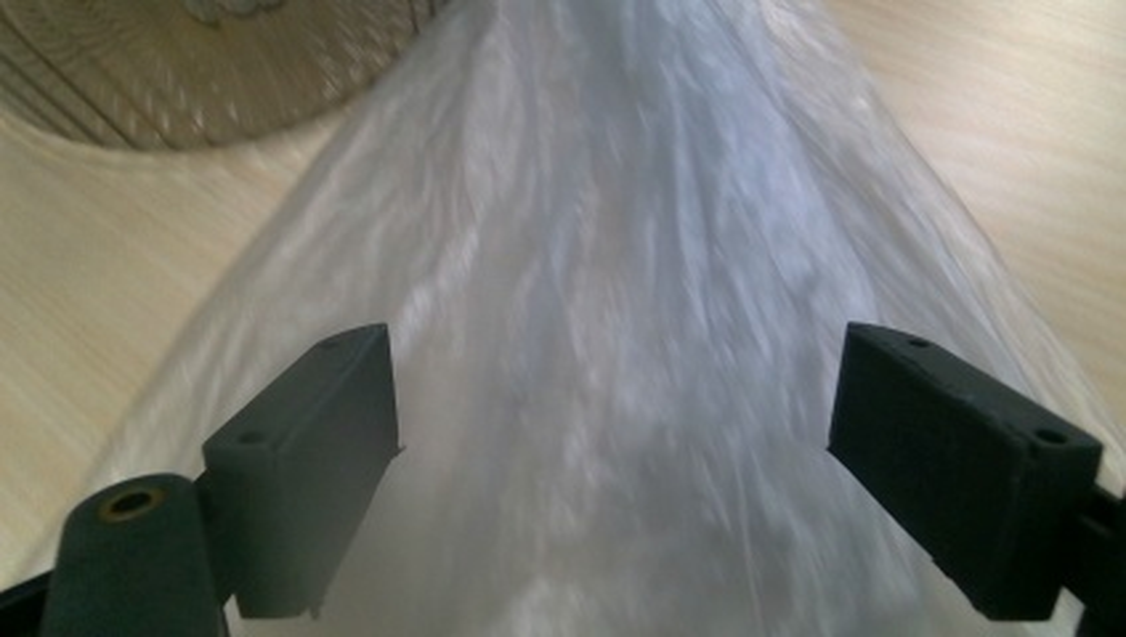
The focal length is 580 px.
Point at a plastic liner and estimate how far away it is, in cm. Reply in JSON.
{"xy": [620, 195], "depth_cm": 17.2}
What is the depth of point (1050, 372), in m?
0.146
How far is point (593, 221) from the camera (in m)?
0.168
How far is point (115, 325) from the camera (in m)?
0.154
